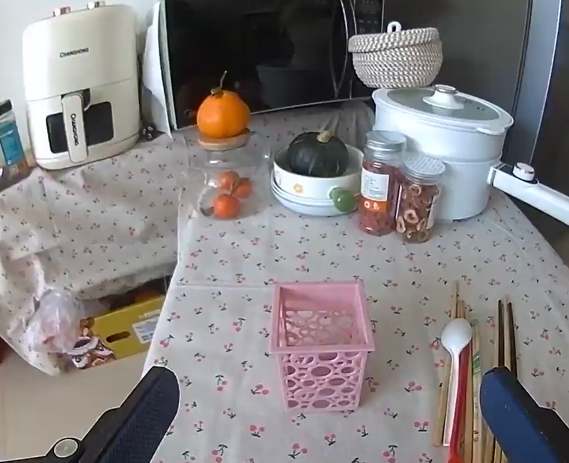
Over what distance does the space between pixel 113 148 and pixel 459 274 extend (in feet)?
2.033

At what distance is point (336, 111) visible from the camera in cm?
78.7

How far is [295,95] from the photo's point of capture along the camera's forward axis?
68.7 centimetres

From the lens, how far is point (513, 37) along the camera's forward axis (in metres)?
0.559

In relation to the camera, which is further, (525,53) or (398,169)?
(525,53)

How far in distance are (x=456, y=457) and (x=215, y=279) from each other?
1.134 feet

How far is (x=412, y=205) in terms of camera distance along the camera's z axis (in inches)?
18.90

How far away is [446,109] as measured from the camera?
1.628 ft

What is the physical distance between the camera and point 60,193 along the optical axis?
57.1 cm

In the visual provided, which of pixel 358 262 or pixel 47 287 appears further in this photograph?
pixel 47 287

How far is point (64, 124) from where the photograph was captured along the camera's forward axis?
0.532 meters

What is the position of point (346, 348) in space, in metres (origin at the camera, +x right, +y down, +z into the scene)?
(0.044, 0.084, 0.249)

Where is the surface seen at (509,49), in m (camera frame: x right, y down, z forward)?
(0.451, -0.398, 0.579)

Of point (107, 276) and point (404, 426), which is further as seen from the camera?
point (107, 276)

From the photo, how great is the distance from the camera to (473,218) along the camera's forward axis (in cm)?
55.3

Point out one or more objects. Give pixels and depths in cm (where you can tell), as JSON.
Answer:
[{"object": "microwave", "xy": [260, 52], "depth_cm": 60.3}, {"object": "pink perforated holder", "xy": [322, 346]}, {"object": "air fryer", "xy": [78, 87], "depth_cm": 51.8}]

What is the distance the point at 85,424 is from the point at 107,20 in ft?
2.477

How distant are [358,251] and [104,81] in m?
0.521
